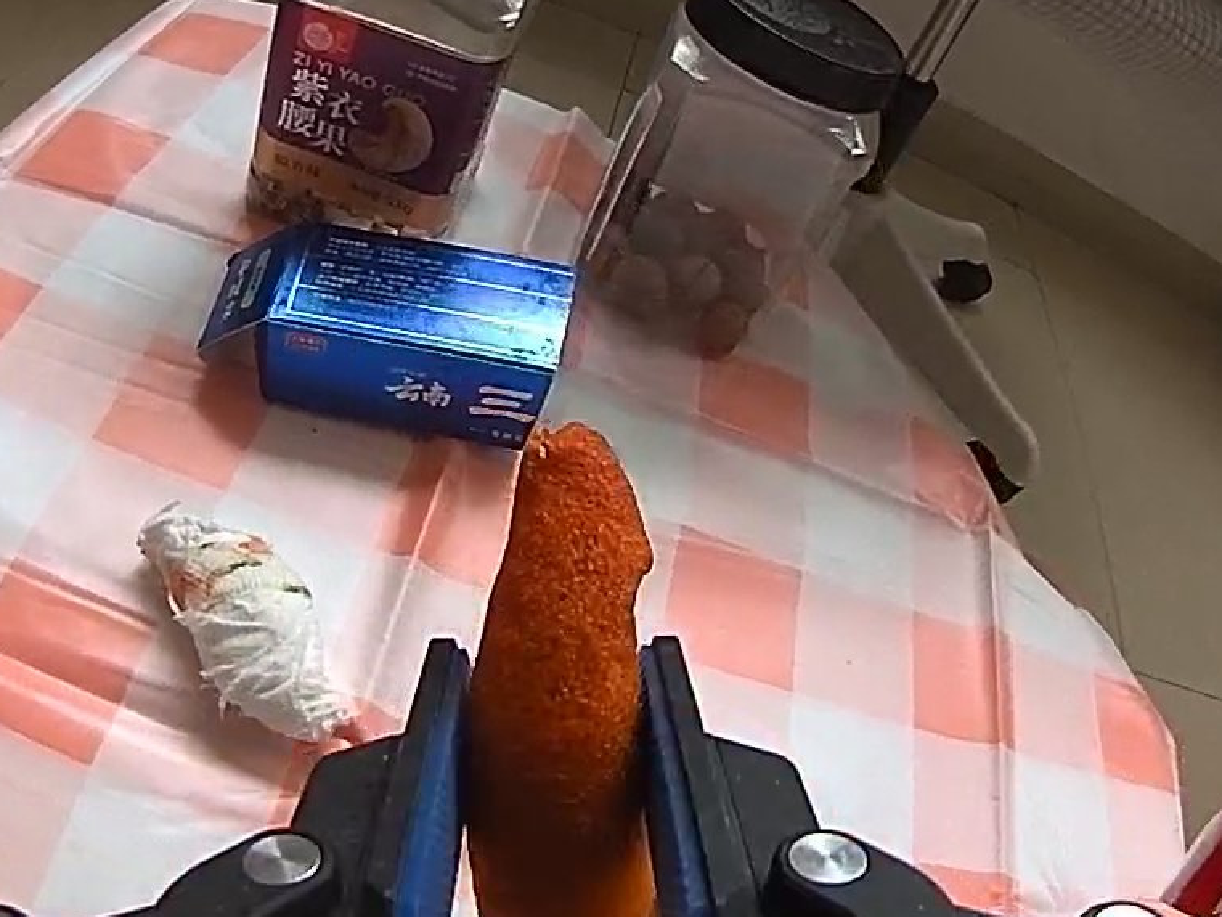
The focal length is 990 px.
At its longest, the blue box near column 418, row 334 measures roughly 132 mm.
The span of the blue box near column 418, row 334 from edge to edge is 72 mm.
